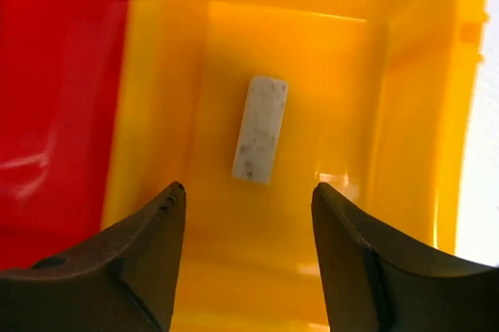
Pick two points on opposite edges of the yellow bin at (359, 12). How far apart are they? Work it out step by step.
Physical span: about 11.6 cm
Opposite edges: (119, 107), (462, 149)
Apparent span = sqrt((462 - 119)^2 + (149 - 107)^2) = 346 px
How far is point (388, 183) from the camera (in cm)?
17.6
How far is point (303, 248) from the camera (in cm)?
19.4
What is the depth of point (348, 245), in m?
0.093
